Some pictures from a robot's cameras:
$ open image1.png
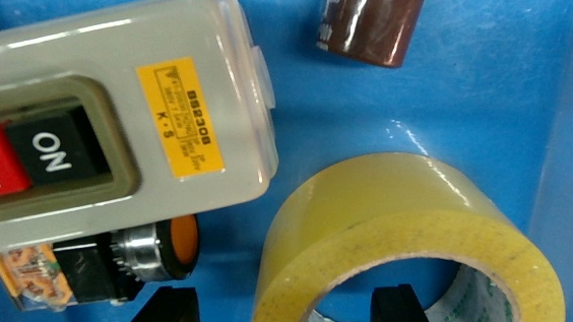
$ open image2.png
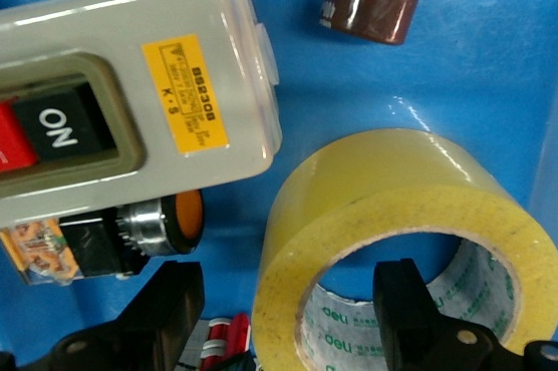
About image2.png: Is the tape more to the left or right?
right
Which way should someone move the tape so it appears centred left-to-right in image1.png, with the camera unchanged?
left
